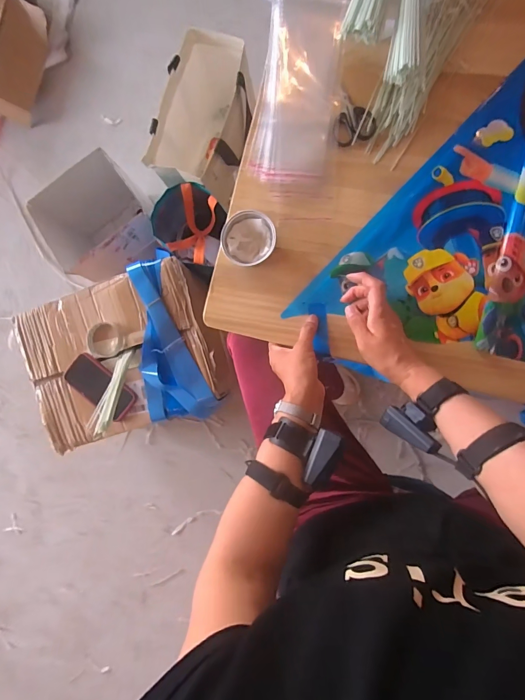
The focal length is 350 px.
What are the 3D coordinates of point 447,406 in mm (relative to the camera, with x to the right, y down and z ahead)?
(214, 65, 400)

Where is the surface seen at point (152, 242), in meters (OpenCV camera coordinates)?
(-0.300, -0.295, 0.948)

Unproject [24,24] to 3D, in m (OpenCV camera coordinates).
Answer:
(-0.729, -0.997, 1.063)

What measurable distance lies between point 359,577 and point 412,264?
1.405ft

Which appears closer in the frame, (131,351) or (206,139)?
(131,351)

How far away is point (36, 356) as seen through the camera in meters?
0.84

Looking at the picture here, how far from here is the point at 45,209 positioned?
0.95 metres

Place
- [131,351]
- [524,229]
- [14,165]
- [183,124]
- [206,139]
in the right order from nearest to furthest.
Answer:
[524,229], [131,351], [183,124], [206,139], [14,165]

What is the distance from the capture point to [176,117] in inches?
36.07

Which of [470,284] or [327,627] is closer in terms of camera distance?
[327,627]

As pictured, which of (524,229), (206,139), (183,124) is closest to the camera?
(524,229)

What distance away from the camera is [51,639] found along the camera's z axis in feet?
4.11

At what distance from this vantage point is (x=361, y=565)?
29.7 centimetres

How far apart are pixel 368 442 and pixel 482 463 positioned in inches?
28.60

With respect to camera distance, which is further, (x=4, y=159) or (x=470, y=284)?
(x=4, y=159)

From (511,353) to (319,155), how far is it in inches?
16.45

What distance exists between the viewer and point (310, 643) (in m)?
0.24

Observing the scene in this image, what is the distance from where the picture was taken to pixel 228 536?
384 millimetres

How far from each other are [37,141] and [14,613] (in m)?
1.69

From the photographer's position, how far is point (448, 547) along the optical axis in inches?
14.89

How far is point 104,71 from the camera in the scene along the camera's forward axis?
1.18 m

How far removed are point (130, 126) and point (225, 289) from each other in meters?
0.97

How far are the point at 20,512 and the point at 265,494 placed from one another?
124.7cm
